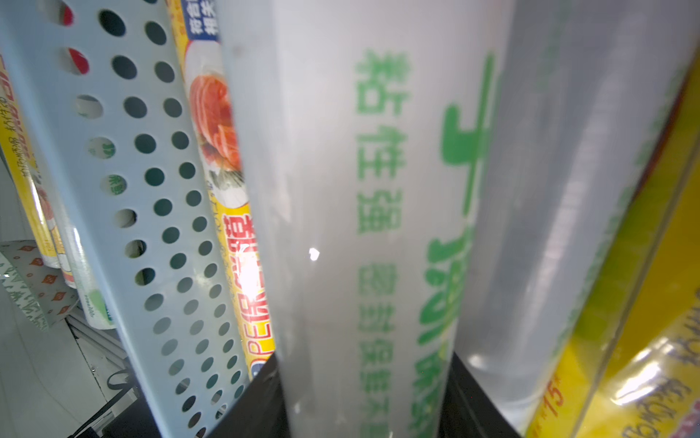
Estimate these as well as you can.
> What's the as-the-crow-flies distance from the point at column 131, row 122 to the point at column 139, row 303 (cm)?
7.8 centimeters or so.
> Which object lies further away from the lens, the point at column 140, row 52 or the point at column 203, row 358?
It's the point at column 203, row 358.
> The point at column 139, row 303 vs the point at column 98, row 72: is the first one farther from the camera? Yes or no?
Yes.
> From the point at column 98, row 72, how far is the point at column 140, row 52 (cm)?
Around 1.7 centimeters, point to point.
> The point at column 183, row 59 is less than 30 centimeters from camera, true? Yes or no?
Yes.
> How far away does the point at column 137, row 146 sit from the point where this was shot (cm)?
Roughly 10.6 centimeters.
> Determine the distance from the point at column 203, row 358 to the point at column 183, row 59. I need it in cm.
Best guess: 15.4 centimeters.
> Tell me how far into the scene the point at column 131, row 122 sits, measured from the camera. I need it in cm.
That's 10.2 centimeters.
